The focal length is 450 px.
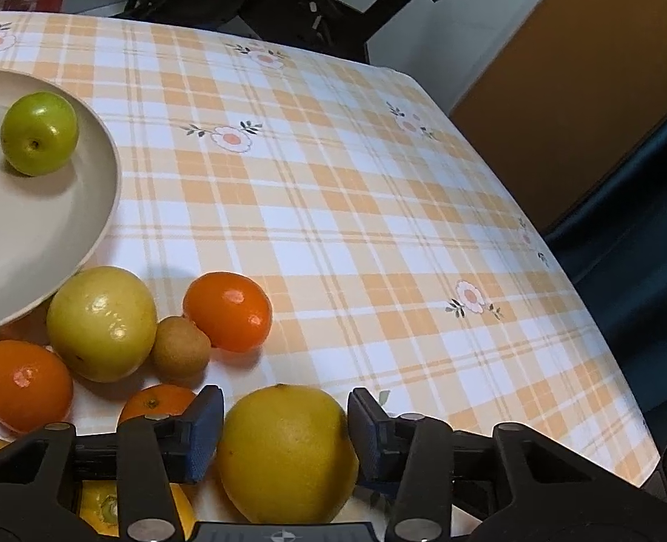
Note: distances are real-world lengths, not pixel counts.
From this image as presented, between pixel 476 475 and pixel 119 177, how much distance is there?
206 mm

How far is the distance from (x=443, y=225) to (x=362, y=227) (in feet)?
0.322

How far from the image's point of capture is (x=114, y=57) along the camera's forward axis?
12.44 inches

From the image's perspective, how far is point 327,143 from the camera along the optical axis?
1.233 feet

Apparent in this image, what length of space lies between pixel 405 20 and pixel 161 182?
4.186ft

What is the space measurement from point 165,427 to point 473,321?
27.7 cm

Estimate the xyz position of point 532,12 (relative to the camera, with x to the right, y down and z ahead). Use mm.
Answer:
(372, -466, 670)

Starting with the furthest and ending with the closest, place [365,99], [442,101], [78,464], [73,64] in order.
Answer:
[442,101], [365,99], [73,64], [78,464]

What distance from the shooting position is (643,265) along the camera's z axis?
0.573 meters

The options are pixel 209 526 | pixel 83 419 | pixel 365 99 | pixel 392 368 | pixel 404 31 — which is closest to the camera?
pixel 209 526

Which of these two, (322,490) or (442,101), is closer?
(322,490)

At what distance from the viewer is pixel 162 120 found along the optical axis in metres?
0.295

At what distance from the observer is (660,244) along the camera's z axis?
0.550 m

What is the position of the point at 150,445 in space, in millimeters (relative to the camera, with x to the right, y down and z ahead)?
(-37, 36, 83)

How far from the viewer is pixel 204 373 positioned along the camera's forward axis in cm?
20.3

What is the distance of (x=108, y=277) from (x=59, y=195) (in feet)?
0.292

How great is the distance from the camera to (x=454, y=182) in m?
0.454

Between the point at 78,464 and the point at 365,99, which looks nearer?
the point at 78,464

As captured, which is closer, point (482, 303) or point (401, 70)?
point (482, 303)

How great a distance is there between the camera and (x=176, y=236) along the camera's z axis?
24.2cm

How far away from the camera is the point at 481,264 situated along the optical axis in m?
0.386

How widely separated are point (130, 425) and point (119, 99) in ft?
0.901

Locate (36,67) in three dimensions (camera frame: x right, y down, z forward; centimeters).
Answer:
(-21.9, -15.9, 26.5)
